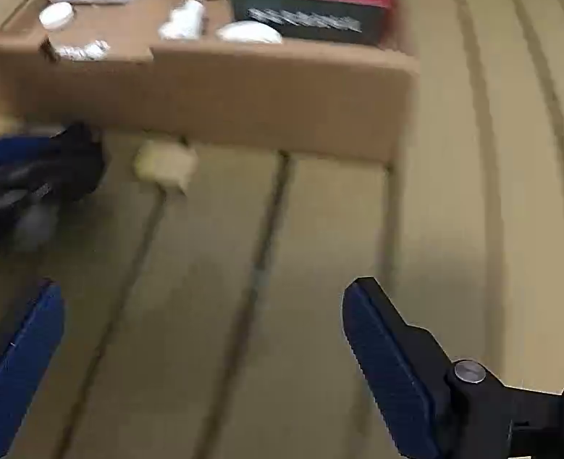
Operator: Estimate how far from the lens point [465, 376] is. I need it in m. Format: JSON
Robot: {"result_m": 0.082}
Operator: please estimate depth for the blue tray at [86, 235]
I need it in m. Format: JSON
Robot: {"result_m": null}
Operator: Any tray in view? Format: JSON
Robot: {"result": true}
